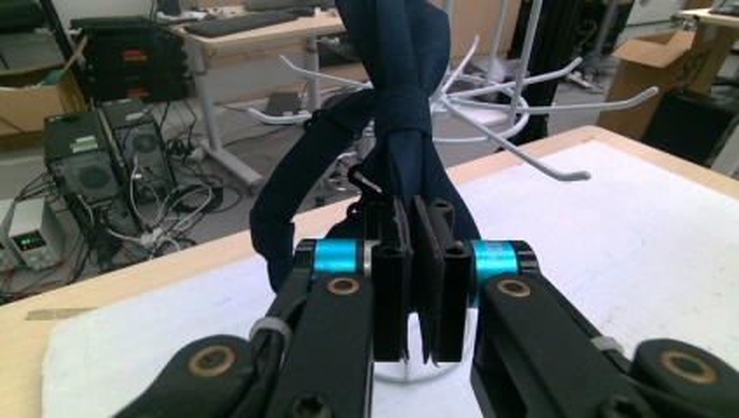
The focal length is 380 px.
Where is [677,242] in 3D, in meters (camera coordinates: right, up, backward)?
(0.364, -0.040, -0.444)

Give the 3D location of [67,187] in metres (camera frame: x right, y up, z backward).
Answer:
(-0.965, 0.070, -1.196)

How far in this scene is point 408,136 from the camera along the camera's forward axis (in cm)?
12.3

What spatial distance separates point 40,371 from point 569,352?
388 millimetres

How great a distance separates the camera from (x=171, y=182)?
1.588 m

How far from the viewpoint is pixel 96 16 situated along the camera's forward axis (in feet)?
7.468

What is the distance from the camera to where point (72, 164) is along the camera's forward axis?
117.5 centimetres

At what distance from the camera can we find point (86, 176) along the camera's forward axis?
1218 mm

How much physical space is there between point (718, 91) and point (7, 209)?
13.757 feet

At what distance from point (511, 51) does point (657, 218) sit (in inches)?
136.09

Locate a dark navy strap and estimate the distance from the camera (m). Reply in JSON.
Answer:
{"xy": [396, 131], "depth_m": 0.124}

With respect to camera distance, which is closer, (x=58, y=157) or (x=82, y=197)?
(x=58, y=157)

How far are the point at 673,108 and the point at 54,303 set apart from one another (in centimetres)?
241.7

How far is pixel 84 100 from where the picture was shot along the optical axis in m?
2.161

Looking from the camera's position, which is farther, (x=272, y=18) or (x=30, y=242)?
(x=272, y=18)

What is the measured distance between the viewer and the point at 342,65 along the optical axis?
278.8 centimetres

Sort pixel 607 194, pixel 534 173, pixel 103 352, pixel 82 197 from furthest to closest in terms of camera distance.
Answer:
pixel 82 197
pixel 534 173
pixel 607 194
pixel 103 352

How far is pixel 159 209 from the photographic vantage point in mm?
1495
